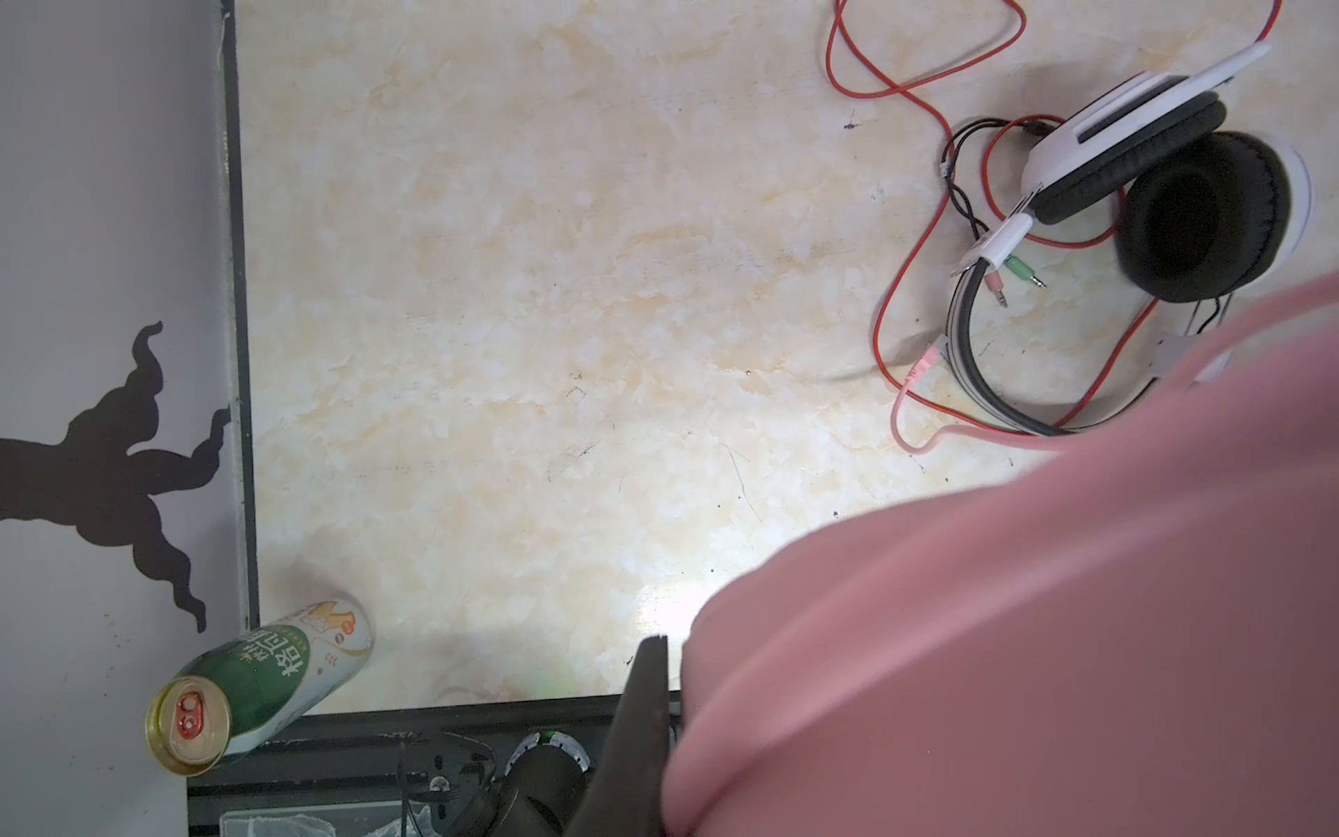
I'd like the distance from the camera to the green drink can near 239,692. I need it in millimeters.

284

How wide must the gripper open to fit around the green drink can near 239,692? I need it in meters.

0.062

